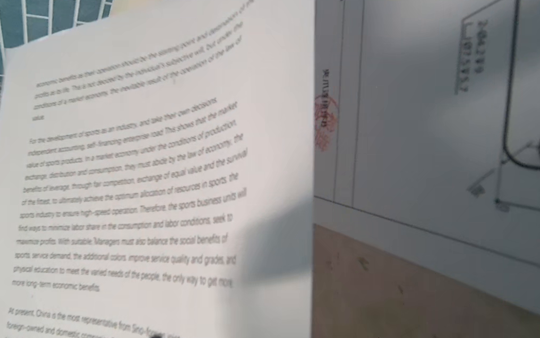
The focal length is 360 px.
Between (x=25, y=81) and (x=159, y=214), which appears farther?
(x=25, y=81)

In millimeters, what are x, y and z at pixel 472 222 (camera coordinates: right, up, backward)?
(54, -13, -108)

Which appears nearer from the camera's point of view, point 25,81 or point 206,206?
point 206,206

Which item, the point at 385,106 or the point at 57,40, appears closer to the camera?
the point at 385,106

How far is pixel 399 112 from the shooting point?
0.123m

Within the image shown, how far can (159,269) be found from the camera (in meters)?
0.139

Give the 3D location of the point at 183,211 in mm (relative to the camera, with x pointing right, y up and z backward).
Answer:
(-35, -15, -138)

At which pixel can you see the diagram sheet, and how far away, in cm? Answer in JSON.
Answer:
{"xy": [532, 35], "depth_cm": 9.4}

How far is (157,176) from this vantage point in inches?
5.80

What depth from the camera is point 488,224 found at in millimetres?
104

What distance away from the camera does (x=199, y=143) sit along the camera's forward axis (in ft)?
0.458

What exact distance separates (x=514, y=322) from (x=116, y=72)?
0.173 m

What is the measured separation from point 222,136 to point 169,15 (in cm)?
6.8

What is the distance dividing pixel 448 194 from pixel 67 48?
193 millimetres

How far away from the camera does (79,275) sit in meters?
0.156

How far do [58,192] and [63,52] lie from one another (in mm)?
75

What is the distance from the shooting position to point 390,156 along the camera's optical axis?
12.7cm

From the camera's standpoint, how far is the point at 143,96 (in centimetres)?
15.8
